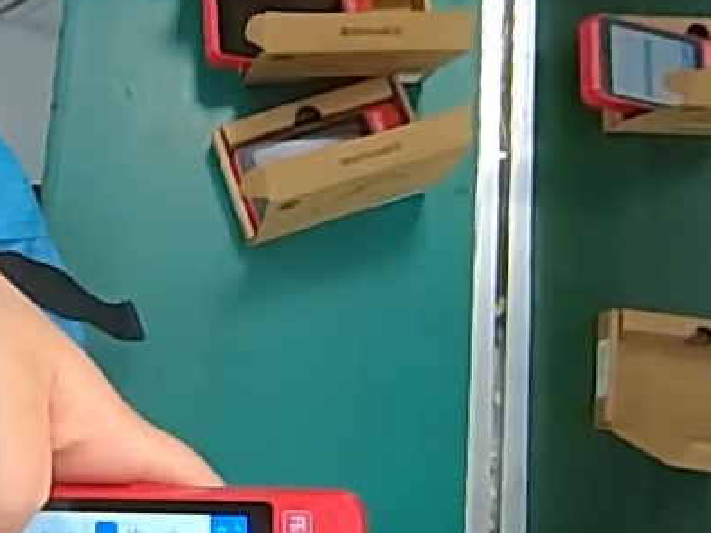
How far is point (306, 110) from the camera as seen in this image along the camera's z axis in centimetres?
71.3

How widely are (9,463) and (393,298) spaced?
47.0 centimetres

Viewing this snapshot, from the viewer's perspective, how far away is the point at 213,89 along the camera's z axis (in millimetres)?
730

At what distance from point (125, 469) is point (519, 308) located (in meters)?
0.497

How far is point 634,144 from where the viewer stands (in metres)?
0.810

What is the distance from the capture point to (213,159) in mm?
719

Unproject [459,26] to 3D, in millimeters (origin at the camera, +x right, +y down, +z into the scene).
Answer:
(62, -147, 660)

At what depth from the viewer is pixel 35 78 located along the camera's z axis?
145.1 centimetres

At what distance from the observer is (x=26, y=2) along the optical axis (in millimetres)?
1455

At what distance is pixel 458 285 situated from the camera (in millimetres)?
745

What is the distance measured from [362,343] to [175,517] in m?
0.424

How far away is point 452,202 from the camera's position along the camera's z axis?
29.44 inches

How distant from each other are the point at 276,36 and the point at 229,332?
0.194m

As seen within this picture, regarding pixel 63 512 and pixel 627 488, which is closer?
pixel 63 512

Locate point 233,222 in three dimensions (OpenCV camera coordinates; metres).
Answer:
(-0.084, -0.030, 0.711)

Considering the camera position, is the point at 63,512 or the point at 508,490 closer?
the point at 63,512

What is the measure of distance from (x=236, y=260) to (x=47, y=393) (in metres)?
0.407

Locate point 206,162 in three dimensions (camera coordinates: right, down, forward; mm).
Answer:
(-103, -72, 717)

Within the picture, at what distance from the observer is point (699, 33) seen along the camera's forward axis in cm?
81.2

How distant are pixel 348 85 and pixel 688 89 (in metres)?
0.215
